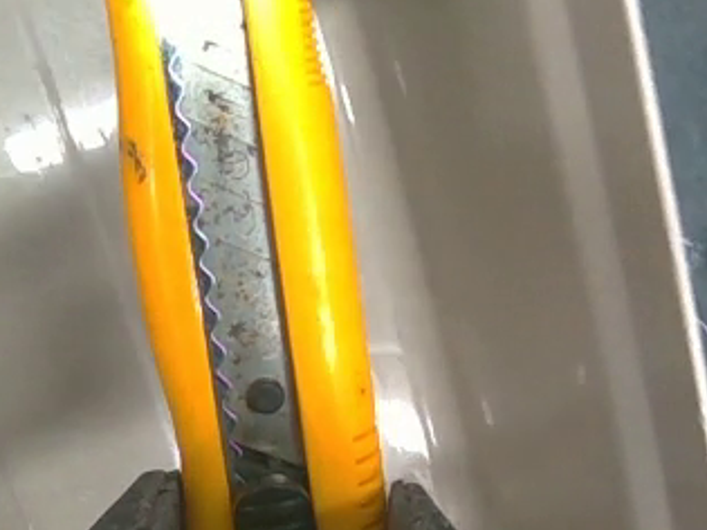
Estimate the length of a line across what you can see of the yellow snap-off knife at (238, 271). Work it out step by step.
Actual size ≈ 2.8 cm
Opposite edges: (141, 285), (352, 256)
Size in the image = √((352 − 141)² + (285 − 256)²) = 213 px
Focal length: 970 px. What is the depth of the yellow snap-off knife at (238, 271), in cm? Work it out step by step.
Distance from the camera = focal length × actual size / size in the image = 970 × 2.8 / 213 = 12.8 cm
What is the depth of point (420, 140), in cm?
22.6
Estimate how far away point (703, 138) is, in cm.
25.5
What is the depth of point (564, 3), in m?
0.146
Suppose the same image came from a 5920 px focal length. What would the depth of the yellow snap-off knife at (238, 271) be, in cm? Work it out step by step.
Distance from the camera = focal length × actual size / size in the image = 5920 × 2.8 / 213 = 77.8 cm
